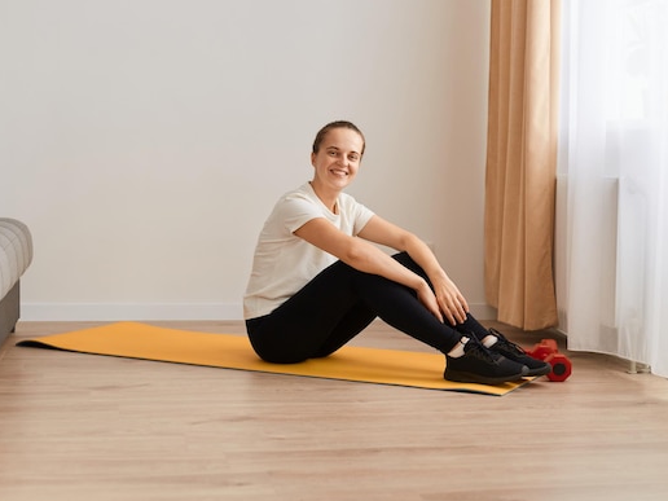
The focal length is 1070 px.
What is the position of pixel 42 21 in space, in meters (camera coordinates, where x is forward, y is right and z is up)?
(4.30, -1.17, 0.92)

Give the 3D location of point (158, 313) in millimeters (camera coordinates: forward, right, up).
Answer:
(4450, -730, -264)

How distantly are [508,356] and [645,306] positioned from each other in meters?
0.48

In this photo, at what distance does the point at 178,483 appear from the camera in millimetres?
2039

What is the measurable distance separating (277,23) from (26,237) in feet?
4.87

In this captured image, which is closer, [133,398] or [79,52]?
[133,398]

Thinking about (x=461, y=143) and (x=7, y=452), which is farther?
(x=461, y=143)

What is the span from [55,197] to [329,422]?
2186 mm

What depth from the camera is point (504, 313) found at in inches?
163

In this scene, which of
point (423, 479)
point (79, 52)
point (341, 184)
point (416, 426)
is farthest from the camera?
point (79, 52)

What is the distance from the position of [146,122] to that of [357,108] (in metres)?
0.89

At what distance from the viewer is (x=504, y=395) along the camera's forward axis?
2959mm

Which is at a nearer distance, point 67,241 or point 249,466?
point 249,466

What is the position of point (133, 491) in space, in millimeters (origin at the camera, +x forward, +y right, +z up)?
(1987, -372, -448)

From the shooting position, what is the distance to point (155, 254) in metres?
4.45

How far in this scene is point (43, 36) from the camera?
4.31 meters

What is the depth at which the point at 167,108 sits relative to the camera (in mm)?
4424

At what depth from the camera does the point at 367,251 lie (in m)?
3.00

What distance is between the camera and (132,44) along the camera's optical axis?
4.38m

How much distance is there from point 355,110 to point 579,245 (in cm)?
142

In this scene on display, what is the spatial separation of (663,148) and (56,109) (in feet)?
8.05

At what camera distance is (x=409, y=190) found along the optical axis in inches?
183

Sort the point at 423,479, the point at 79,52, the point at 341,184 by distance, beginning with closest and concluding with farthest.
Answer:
the point at 423,479 < the point at 341,184 < the point at 79,52
